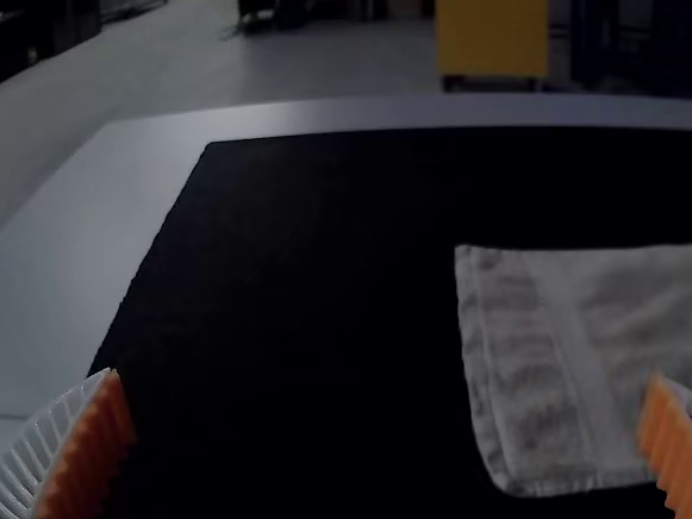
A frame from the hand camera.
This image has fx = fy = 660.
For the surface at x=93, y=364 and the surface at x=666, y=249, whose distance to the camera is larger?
The surface at x=666, y=249.
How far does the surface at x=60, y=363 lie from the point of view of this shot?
45.9 cm.
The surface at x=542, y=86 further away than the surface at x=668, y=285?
Yes.
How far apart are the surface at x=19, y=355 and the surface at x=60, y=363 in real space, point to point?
4.9 cm.
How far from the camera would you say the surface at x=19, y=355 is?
47.1 cm.
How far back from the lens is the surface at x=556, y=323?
45.4 cm.
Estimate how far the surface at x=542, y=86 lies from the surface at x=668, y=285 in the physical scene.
398.3 cm.
